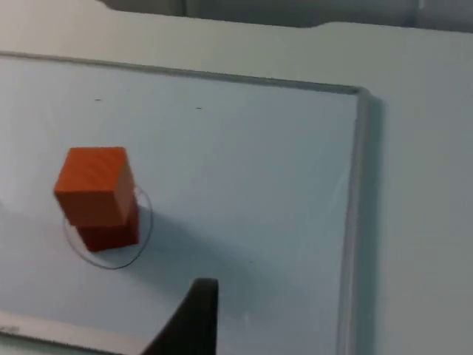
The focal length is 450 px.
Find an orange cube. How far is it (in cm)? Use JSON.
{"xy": [94, 186], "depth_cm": 36.8}
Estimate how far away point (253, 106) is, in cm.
58.6
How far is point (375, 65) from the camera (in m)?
0.644
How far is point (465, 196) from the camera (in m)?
0.478
